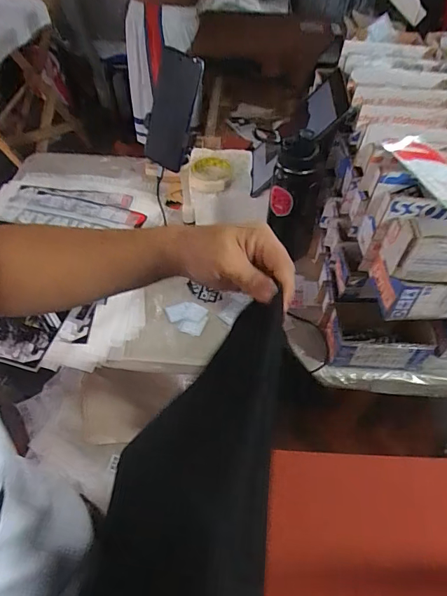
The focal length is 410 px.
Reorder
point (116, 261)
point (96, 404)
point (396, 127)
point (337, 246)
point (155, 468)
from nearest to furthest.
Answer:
1. point (116, 261)
2. point (155, 468)
3. point (396, 127)
4. point (337, 246)
5. point (96, 404)

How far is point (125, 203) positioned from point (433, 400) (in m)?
1.035

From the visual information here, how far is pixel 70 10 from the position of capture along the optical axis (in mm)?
2335

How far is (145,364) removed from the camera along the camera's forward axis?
0.750 meters

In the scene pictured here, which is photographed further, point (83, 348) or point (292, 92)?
point (292, 92)

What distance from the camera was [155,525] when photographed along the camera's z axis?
51.3 centimetres

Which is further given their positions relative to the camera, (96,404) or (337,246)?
(96,404)

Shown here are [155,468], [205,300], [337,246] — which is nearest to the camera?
[155,468]

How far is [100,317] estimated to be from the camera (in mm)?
786

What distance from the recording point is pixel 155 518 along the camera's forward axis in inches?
20.31

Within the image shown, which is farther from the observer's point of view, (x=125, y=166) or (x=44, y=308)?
(x=125, y=166)

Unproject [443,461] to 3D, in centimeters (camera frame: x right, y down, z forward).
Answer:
(26.9, 20.0, 50.3)

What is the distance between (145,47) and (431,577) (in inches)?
58.62

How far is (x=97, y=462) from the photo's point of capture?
0.952 m

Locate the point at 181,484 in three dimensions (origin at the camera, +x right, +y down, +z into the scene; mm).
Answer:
(-54, 238, 525)

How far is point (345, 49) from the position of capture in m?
0.778

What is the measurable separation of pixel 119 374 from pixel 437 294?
81.3 centimetres

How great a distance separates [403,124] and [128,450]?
2.073ft

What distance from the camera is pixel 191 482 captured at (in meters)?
0.524

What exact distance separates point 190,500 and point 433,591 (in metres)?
0.278

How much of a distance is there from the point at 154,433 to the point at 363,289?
1.346ft

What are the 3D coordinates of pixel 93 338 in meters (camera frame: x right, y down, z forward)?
(-0.238, 0.074, 0.755)

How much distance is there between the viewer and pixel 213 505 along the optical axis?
1.687 ft
